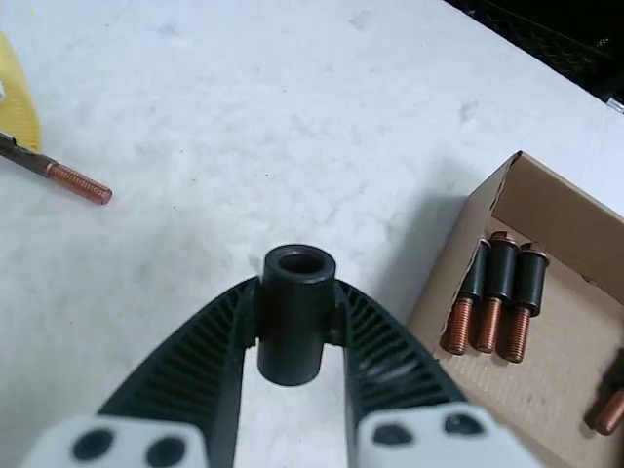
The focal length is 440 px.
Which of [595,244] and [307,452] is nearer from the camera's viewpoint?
[307,452]

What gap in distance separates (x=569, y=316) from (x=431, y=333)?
12.6cm

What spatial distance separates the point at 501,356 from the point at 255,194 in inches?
6.22

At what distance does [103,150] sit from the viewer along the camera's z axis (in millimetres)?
231

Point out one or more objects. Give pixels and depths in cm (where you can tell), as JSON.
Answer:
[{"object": "black sleeve", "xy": [296, 313], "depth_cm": 12.0}, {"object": "box", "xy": [507, 195]}]

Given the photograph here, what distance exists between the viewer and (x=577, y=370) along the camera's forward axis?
24.7cm

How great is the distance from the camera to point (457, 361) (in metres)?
0.23

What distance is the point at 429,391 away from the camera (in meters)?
0.09

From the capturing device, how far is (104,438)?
0.235ft

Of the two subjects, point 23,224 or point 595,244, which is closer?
point 23,224

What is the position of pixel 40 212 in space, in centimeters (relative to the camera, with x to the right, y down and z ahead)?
(-13.1, -1.0, 20.5)

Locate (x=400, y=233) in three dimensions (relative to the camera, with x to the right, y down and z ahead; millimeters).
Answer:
(46, -1, 259)

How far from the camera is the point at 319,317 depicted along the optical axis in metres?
0.12

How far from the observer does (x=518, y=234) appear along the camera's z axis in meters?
0.28

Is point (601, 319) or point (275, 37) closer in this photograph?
point (601, 319)

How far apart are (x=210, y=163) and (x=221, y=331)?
0.513 ft

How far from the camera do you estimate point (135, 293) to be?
0.20 metres

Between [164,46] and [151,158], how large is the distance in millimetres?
90
